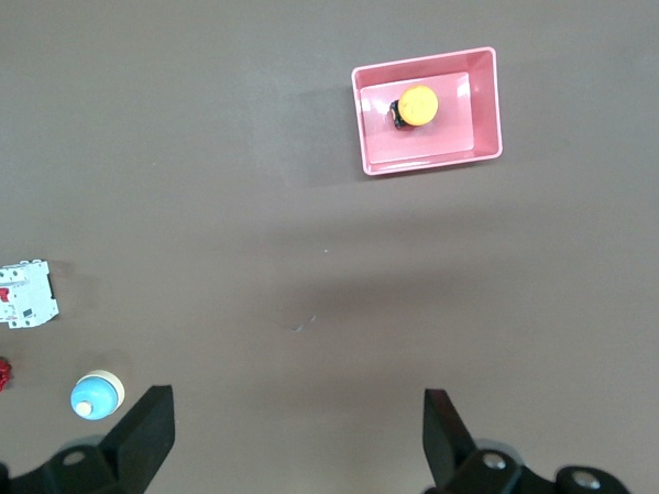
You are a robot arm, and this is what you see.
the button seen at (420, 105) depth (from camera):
0.420 metres.
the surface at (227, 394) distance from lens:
0.589 metres.
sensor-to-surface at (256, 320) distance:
0.563 metres.
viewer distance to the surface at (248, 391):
0.586 metres.
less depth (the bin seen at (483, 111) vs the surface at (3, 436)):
The bin seen at (483, 111).
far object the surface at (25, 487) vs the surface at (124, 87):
The surface at (124, 87).
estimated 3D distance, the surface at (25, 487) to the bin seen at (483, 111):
0.481 metres.
